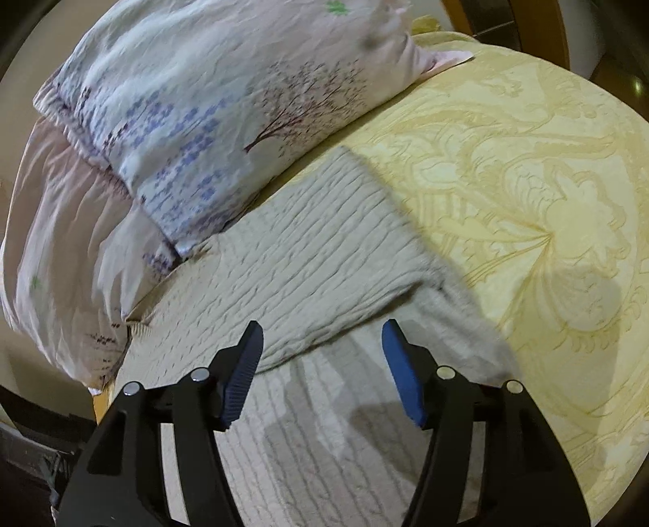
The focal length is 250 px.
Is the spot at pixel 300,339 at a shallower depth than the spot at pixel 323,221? Yes.
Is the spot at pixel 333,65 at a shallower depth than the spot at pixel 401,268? No.
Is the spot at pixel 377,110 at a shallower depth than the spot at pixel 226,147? No.
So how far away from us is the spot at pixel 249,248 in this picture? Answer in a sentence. Its depth is about 223 mm.
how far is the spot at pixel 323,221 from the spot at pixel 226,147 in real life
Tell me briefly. Around 120 mm, point to point.
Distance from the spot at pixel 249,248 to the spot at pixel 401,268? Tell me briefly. Looks like 149 mm.
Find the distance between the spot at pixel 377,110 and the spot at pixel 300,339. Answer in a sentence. My estimate is 239 mm.
